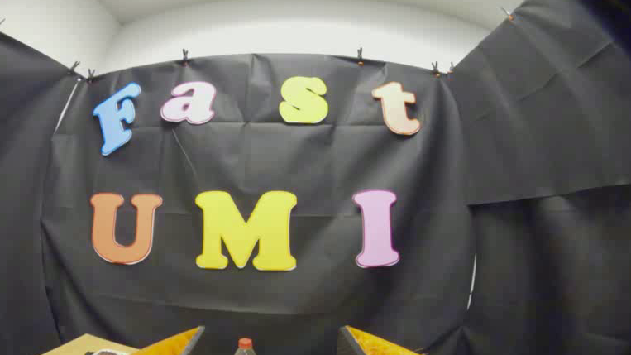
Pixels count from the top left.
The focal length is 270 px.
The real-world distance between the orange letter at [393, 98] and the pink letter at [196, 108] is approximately eighty centimetres.
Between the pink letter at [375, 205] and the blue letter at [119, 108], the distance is one hundred nineteen centimetres.
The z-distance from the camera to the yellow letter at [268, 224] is ninety-two centimetres.
